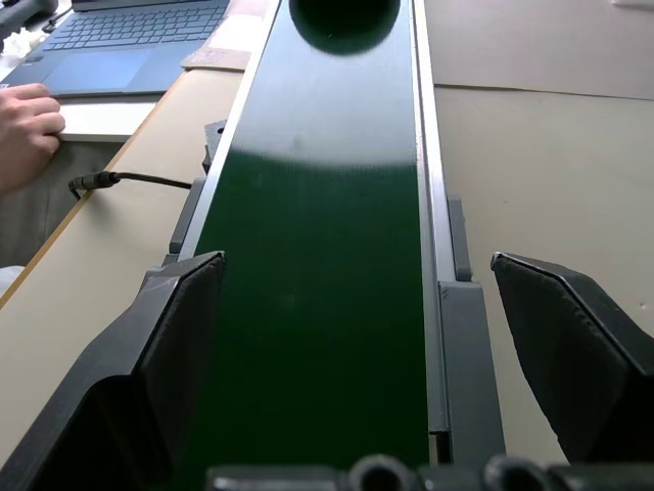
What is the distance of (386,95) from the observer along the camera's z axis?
19.8cm

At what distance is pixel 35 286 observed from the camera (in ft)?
0.751

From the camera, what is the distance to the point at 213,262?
9.7 cm

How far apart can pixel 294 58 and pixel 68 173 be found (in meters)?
0.298

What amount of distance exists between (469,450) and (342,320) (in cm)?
5.2

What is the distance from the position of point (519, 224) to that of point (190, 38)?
390mm

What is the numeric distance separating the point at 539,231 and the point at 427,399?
0.133 meters

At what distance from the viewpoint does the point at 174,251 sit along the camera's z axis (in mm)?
162

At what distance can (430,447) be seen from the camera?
0.365ft

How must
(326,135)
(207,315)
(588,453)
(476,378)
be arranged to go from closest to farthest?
(588,453), (207,315), (476,378), (326,135)

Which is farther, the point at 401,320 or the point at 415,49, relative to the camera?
the point at 415,49

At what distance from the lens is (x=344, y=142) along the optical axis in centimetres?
18.5

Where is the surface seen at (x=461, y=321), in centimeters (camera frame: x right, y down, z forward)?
(4.5, 2.6, 13.3)

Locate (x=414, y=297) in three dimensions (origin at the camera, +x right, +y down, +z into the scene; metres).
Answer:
(0.031, 0.019, 0.143)

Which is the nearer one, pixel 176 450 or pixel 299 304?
pixel 176 450

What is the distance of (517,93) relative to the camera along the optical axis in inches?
11.01

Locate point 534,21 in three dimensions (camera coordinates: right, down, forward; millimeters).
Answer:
(173, -183, 329)

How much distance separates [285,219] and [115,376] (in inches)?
4.42

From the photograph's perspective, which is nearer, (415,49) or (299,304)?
(299,304)

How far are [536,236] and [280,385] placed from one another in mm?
160

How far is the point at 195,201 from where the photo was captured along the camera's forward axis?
17.7 cm

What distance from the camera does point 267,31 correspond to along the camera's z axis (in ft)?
0.803

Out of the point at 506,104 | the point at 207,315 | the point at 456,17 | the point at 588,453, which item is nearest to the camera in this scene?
the point at 588,453
